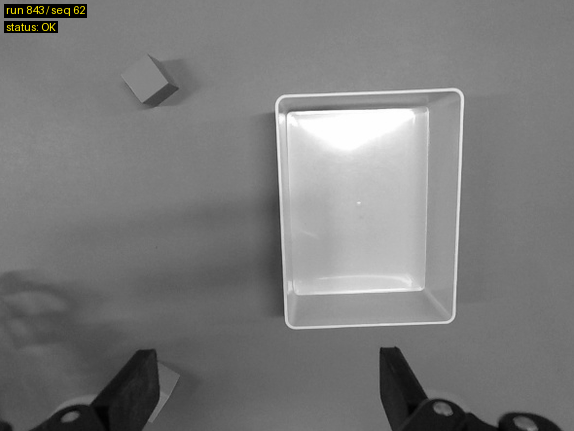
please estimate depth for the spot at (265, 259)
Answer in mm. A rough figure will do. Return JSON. {"result_mm": 621}
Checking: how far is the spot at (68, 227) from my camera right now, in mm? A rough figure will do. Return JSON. {"result_mm": 621}
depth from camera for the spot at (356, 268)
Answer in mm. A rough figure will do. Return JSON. {"result_mm": 619}
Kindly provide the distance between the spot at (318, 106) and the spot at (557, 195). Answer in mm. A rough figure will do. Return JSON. {"result_mm": 407}
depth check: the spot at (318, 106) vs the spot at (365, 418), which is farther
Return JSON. {"result": "spot at (365, 418)"}
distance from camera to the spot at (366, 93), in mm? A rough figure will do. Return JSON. {"result_mm": 477}
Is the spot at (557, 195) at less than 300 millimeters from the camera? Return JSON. {"result": false}
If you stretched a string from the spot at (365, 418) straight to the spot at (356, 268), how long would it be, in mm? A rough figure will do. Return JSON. {"result_mm": 287}
